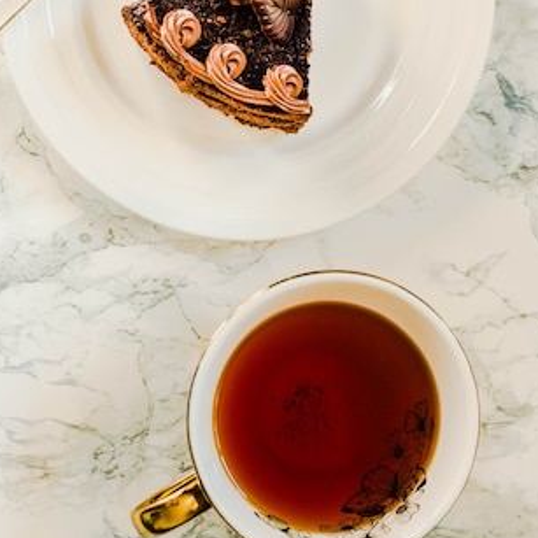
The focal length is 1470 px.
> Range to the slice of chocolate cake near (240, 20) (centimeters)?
56.6
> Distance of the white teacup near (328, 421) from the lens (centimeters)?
56.3
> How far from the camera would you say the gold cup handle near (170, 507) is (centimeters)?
54.5
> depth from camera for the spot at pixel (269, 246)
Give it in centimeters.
58.5
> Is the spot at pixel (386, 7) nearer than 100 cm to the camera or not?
Yes
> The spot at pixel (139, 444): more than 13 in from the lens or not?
Yes
